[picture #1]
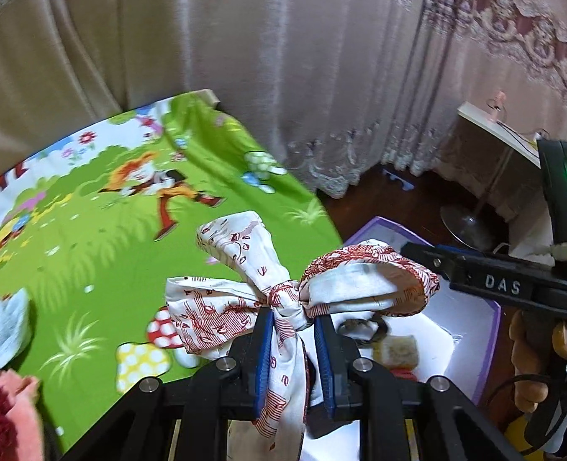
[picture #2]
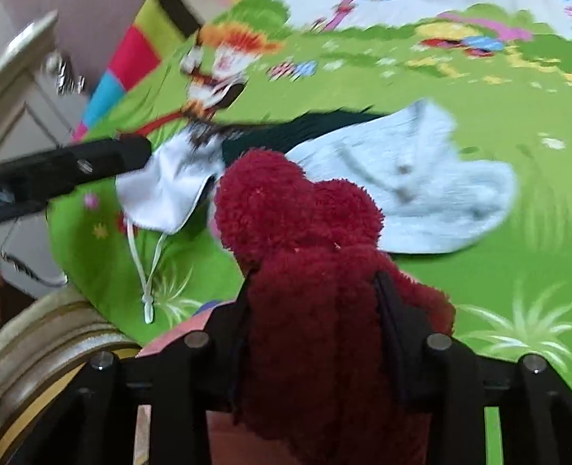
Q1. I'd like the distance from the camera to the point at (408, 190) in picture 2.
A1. 0.178 m

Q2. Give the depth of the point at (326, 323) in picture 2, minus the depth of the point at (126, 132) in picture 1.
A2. -0.417 m

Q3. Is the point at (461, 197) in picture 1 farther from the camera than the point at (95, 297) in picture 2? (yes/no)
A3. yes

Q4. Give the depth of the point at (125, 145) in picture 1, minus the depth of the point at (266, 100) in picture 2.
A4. 0.147 m

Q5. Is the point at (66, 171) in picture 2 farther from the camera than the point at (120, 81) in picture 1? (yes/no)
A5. no

